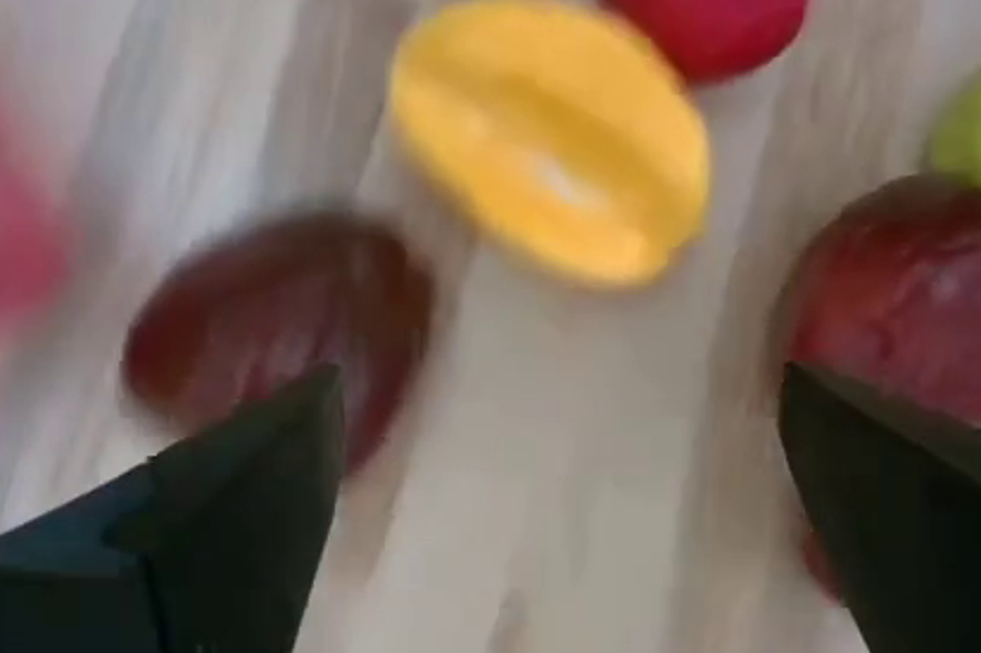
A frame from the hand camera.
Q: Tearing strips off a print of this image starting at its top, which of the dark red fruit at (x=305, y=293) or the yellow fruit at (x=549, y=122) is torn away first?
A: the yellow fruit
Q: A horizontal scan of the image sees the yellow fruit at (x=549, y=122) before the dark red fruit at (x=305, y=293). At which edge, right or left, does the scan finish?
A: left
Q: To grab the dark red fruit at (x=305, y=293) from the side while staying clear of the yellow fruit at (x=549, y=122), approach from its left or right side, camera's view?
A: left
